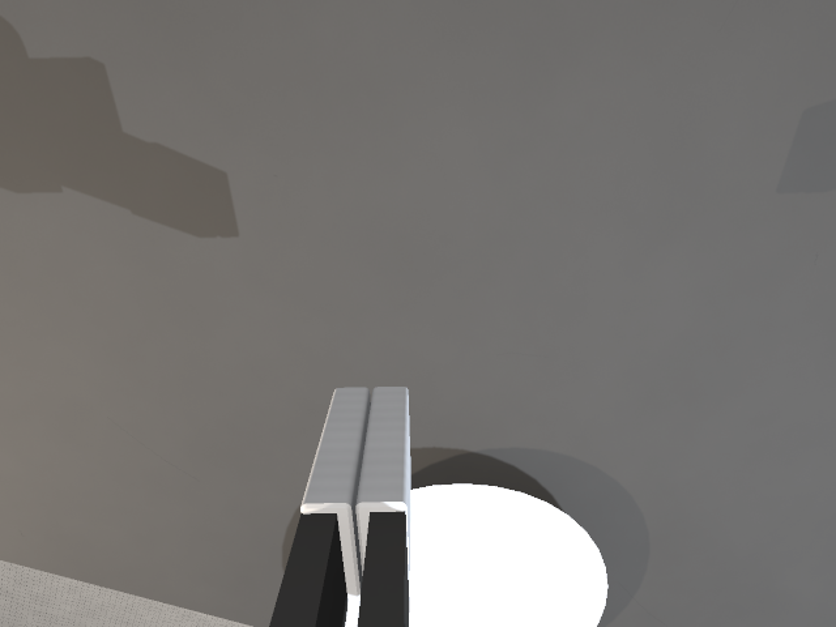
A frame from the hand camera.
How far away from the fingertips is the plate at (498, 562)? (Unit: cm) Leave out the unit.
21

Ignoring left-right and up-down, how far ahead of the fingers along the gripper's pointing direction is the point at (832, 288)? (Unit: cm) Leave out the unit.
11

gripper-frame offset to the point at (698, 167)? (Unit: cm) Leave out the unit. Positive means right and up and forward.
(13, 5, 11)

you're the gripper. is the point at (86, 401) less than 30 centimeters from your fingertips? Yes or no?
Yes.

Should the TCP slide left or right to align with the point at (832, 288)?
right

